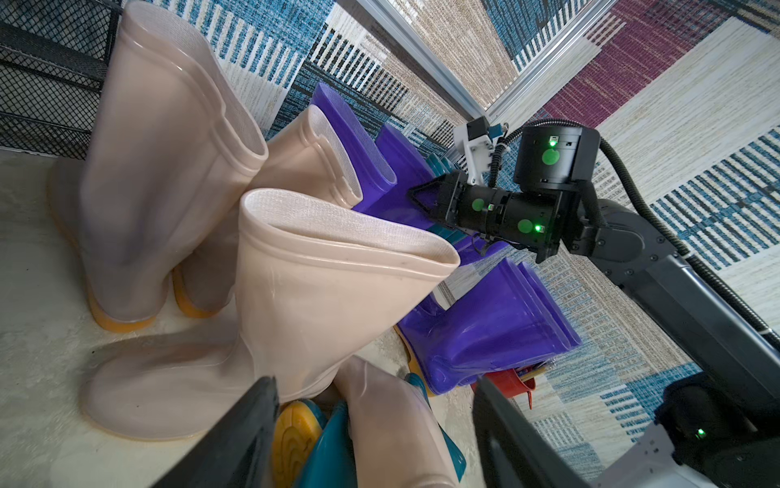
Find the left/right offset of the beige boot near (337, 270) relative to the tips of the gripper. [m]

left: 0.025 meters

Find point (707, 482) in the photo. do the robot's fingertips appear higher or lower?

higher

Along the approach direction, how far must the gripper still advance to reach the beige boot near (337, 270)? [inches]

3.3 inches

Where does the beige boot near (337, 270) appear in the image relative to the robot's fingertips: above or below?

above

